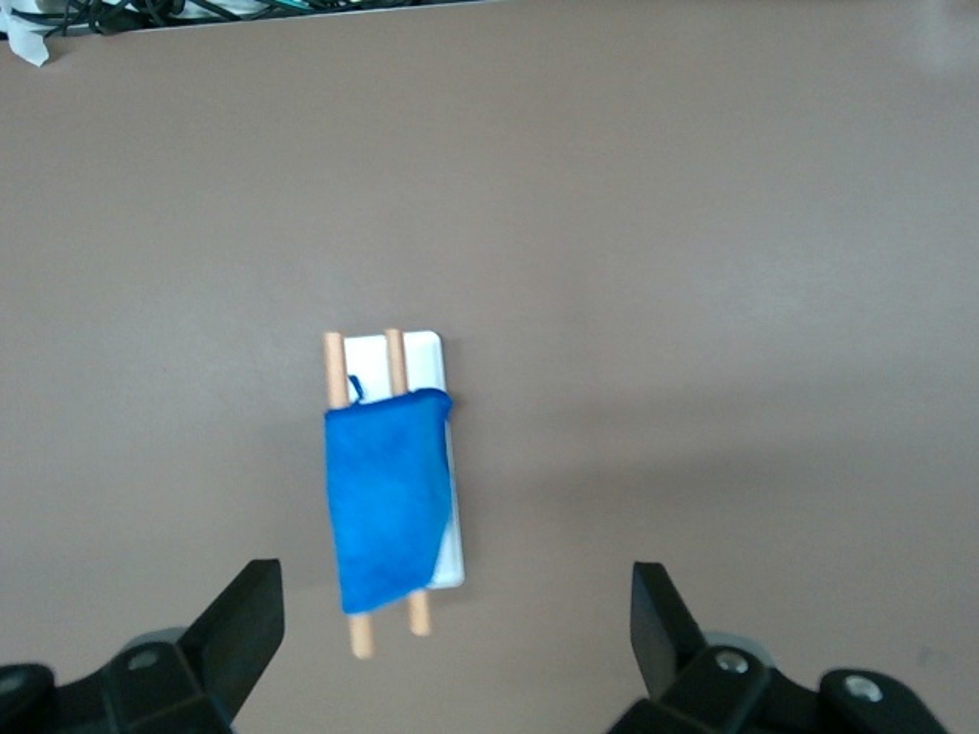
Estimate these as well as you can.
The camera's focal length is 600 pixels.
est. length of the towel (inches):
5.9
the rods at [332, 369]–the towel at [390, 496] distance (inches):
4.1
